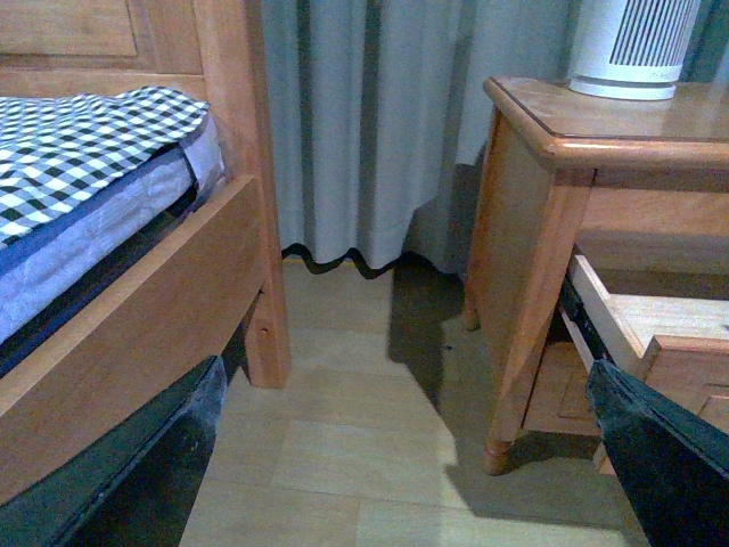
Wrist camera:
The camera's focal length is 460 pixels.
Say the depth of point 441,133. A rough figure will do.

Roughly 957 mm

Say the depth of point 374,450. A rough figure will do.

Roughly 684 mm

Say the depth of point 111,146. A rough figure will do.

Roughly 368 mm

